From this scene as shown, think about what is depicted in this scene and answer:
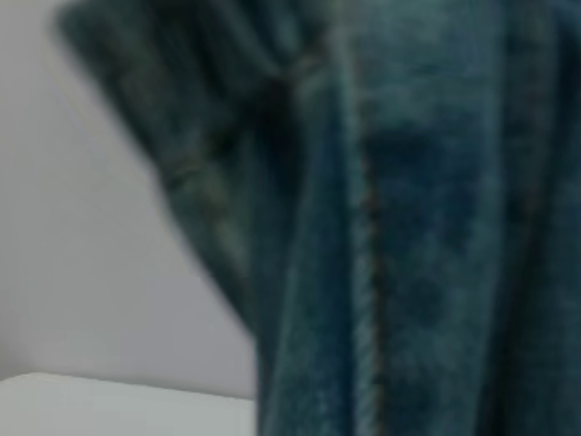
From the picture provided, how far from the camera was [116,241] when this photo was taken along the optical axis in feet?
1.87

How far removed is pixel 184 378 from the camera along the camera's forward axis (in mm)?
580

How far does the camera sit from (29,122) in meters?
0.57

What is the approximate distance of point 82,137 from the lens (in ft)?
1.81

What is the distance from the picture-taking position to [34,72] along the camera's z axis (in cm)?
55.3

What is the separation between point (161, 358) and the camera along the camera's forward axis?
584 millimetres

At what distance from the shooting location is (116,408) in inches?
22.98

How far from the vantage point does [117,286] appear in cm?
58.4
